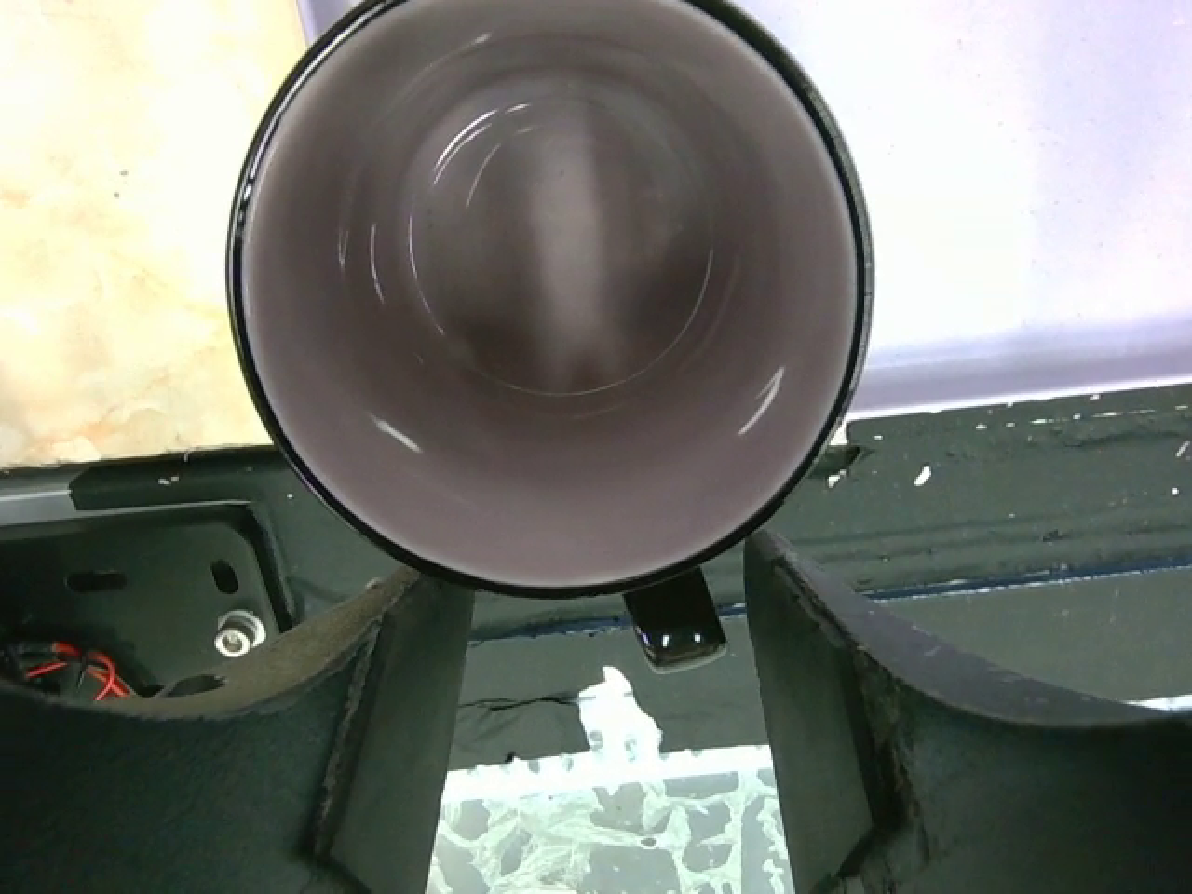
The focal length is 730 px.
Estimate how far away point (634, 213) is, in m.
0.166
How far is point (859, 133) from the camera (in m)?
0.174
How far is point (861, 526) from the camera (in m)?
0.216
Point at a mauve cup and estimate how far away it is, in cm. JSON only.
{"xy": [552, 270], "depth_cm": 17.0}
